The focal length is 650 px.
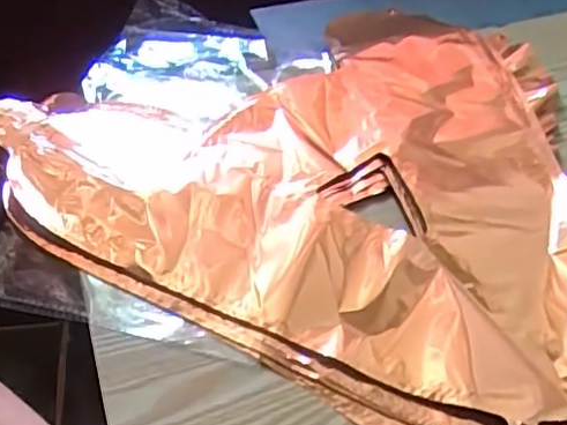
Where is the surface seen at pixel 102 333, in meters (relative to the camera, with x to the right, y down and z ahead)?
(-0.108, 0.072, 0.374)

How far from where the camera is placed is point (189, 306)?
1.270 feet

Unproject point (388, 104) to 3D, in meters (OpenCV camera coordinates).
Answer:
(0.080, -0.085, 0.531)

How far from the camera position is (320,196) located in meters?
0.45

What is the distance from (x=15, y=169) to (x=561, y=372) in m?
0.36

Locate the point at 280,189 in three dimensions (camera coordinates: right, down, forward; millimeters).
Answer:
(-4, -15, 450)

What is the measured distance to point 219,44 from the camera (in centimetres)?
57.4

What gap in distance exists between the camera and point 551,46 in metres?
0.61

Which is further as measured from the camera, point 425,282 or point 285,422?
point 425,282

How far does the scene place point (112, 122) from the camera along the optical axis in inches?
19.23

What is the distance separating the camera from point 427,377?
37.1 centimetres

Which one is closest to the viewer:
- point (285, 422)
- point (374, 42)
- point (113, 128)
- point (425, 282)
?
point (285, 422)

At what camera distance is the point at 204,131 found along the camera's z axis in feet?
1.60

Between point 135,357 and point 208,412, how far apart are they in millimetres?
53

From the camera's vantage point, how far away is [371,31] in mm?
600

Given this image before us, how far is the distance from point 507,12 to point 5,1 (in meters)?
0.52

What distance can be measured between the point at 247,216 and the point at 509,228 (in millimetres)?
171

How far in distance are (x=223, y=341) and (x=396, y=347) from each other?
0.10 m

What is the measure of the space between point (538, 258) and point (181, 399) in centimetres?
24.0

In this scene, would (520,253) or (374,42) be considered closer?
(520,253)

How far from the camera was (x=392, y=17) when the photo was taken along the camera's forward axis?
2.064ft

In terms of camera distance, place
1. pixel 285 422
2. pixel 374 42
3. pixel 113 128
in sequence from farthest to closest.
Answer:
pixel 374 42
pixel 113 128
pixel 285 422

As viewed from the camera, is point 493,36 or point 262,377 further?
point 493,36
